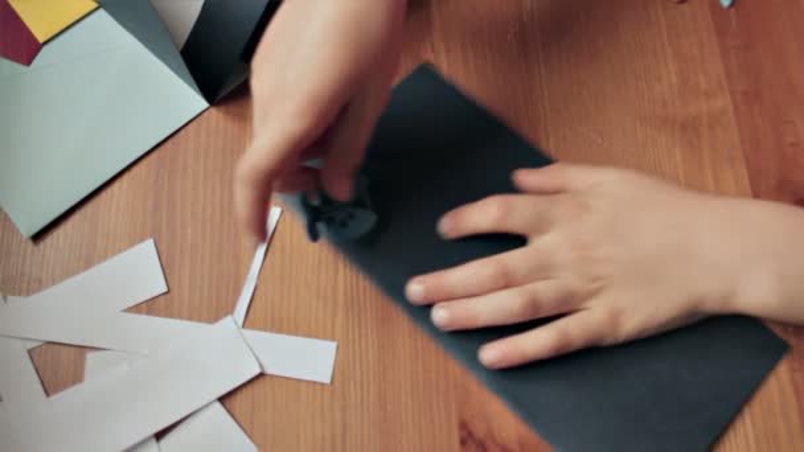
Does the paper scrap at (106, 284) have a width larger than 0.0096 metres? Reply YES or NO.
YES.
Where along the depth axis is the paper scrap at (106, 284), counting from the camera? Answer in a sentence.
The depth of the paper scrap at (106, 284) is 37.3 centimetres.
